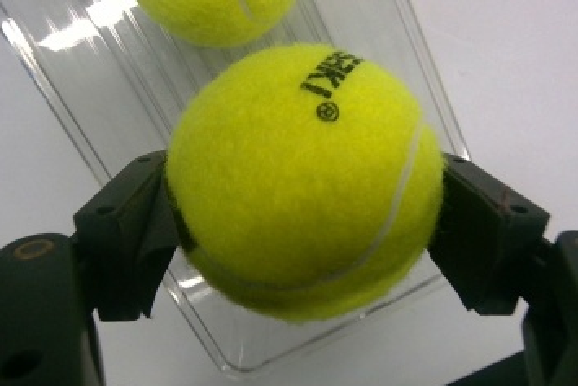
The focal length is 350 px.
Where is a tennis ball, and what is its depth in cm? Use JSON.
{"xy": [303, 160], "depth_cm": 7.0}
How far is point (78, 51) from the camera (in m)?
0.158
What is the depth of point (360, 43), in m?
0.167
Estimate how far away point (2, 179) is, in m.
0.168
